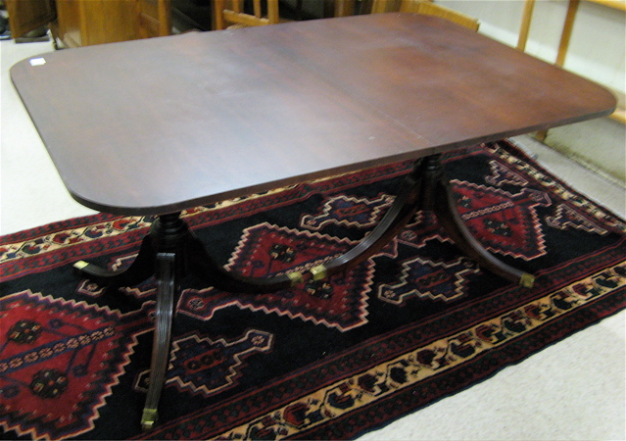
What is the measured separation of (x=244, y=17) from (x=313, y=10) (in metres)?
0.84

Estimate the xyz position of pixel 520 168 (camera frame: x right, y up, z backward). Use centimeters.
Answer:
(96, 24, -268)

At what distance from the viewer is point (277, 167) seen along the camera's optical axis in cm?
123

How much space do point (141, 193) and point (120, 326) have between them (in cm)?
79

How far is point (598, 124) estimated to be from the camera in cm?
271

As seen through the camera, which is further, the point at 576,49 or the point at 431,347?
the point at 576,49

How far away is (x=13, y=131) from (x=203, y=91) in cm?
177

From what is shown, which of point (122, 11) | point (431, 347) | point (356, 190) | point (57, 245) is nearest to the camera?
point (431, 347)

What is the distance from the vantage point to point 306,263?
2.06 meters

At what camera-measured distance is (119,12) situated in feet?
10.6

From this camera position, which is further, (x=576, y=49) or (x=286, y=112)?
(x=576, y=49)

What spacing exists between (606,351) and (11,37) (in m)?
3.96

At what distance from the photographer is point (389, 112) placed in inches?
58.1

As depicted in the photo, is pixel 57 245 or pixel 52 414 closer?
pixel 52 414

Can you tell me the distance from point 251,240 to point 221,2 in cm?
154

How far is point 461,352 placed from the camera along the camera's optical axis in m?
1.77

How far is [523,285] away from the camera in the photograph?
2014 mm

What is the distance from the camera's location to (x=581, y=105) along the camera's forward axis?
1.53 meters

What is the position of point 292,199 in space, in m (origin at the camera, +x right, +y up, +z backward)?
(-0.09, 0.09, -2.39)

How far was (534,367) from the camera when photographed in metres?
1.75

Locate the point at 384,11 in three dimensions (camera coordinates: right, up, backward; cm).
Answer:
(38, 110, -303)

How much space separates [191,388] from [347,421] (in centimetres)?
44

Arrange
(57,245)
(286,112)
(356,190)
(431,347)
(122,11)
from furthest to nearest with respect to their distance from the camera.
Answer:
(122,11)
(356,190)
(57,245)
(431,347)
(286,112)
